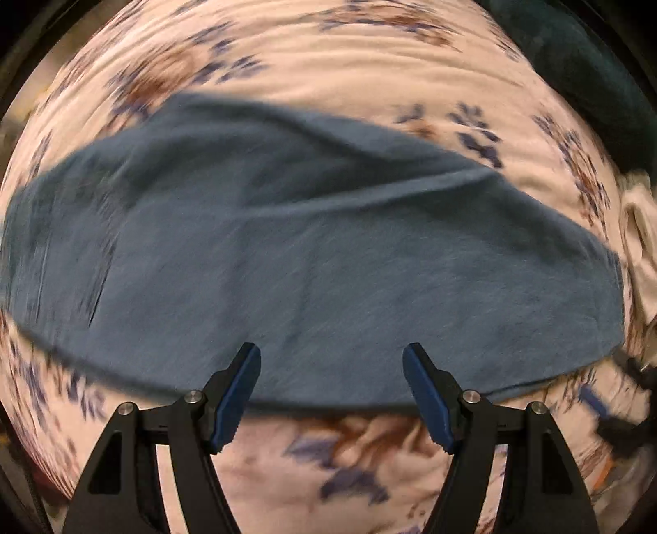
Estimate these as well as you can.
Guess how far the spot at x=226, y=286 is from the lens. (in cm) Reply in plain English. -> The distance between the lens and the spot at x=226, y=286 is 15.9 centimeters.
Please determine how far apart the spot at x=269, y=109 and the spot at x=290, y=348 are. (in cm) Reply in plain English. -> The distance separating the spot at x=269, y=109 and the spot at x=290, y=348 is roughly 18.6 centimeters.
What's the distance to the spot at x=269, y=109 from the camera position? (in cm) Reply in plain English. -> In this image, the depth of the spot at x=269, y=109 is roughly 17.0 centimeters.
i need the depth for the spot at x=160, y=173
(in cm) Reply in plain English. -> In this image, the depth of the spot at x=160, y=173 is roughly 16.0 centimeters.
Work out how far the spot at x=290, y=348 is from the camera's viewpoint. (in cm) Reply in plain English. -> Seen from the camera, the spot at x=290, y=348 lies at a depth of 15.8 centimeters.
